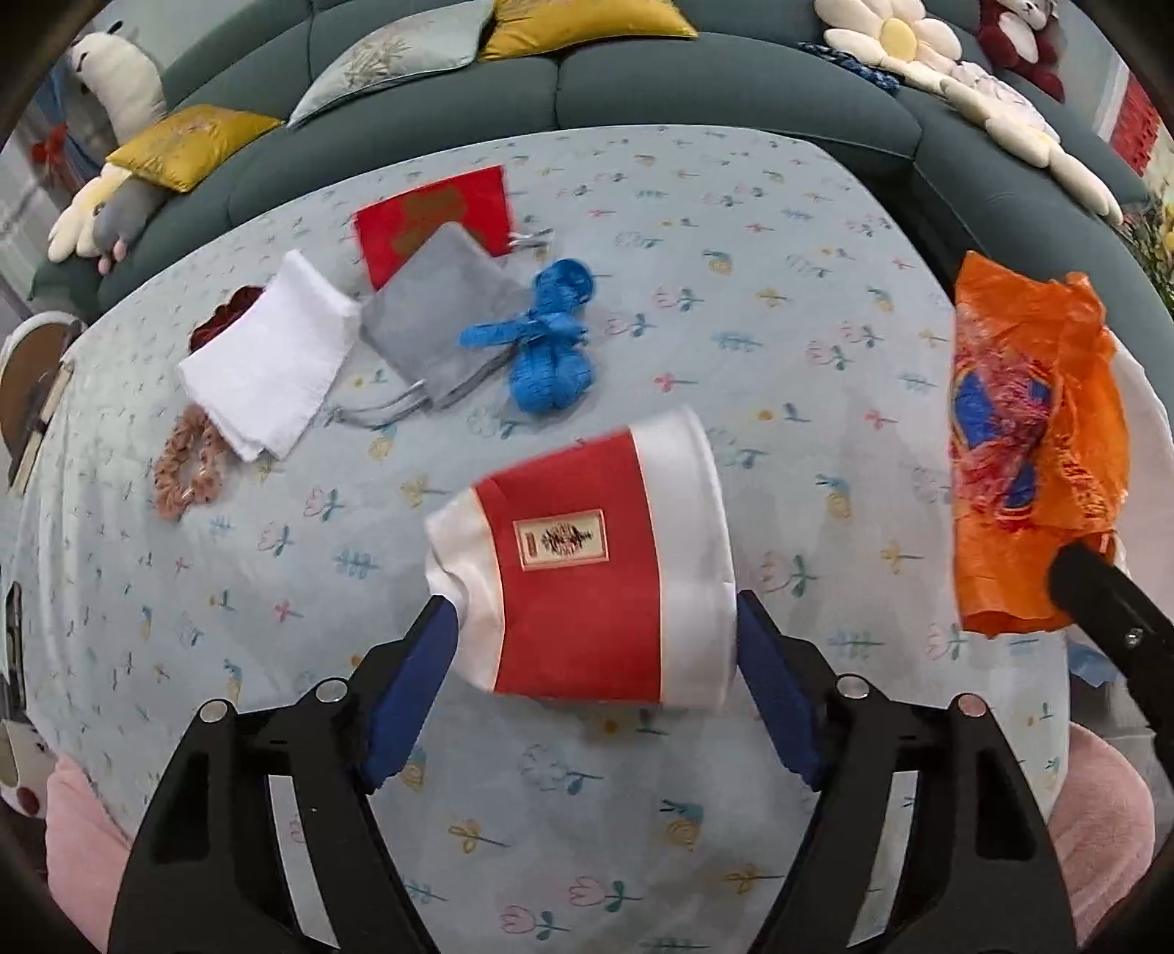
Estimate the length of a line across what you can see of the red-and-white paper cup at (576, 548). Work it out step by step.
Real size ≈ 7.2 cm
Opposite edges: (558, 451), (606, 701)
Size in pixels = √((606 − 558)² + (701 − 451)²) = 255 px
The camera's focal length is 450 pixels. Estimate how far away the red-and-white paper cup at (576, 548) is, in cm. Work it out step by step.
Depth = focal length × real size ÷ size in pixels = 450 × 7.2 ÷ 255 = 12.7 cm
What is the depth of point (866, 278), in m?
0.21
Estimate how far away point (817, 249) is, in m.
0.22
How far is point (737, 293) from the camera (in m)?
0.21
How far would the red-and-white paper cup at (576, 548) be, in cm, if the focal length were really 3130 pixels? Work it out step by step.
Depth = focal length × real size ÷ size in pixels = 3130 × 7.2 ÷ 255 = 88.4 cm
